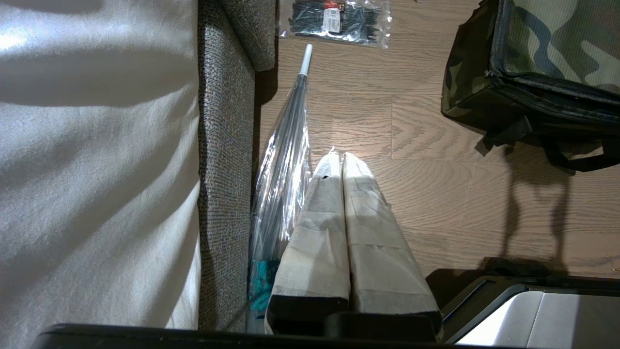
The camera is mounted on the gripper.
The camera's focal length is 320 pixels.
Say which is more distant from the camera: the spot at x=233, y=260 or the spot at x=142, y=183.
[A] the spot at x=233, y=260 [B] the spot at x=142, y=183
[A]

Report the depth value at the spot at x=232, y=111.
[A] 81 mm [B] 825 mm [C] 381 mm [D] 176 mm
[C]

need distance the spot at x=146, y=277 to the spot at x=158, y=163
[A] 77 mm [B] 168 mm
[A]

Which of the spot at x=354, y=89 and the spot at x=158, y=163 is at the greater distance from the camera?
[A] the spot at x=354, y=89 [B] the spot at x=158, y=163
[A]

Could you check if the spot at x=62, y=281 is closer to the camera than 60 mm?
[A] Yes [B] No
[B]

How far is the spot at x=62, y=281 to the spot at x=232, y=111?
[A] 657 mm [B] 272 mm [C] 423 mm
[B]

